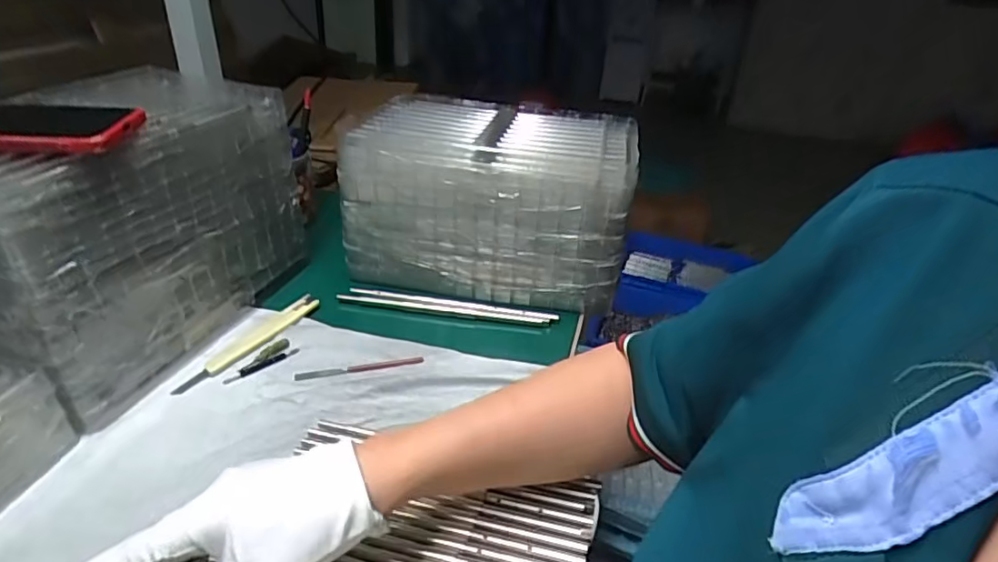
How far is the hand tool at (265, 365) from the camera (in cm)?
51.4
